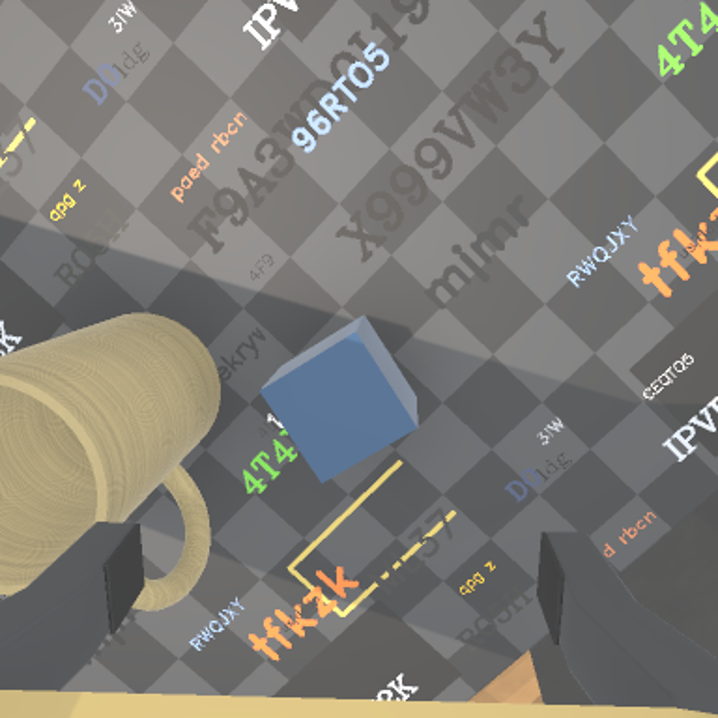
What's the camera's distance to the mug near 34,475? It's 25.2 centimeters away.
Distance of the cube near 343,399 from the gripper fingertips? Estimated at 11.6 centimeters.
Does pointing the jaws straight at the point at 563,126 require an upward or a downward shift in the gripper camera image? Move the hand up.
Give me the in-plane correction for aiming the gripper at the point at 574,290. Needs 8.6 centimeters to the right and 3.3 centimeters up to point at the point at 574,290.
fingertips to the point at 601,373, forward component along the tool axis only? Roughly 15.6 centimeters.
How far does the camera sit from the point at 574,290? It's about 28.1 centimeters away.
Along the direction of approach, how far does the point at 563,126 lie ahead of the tips? The point at 563,126 is 16.0 centimeters ahead.
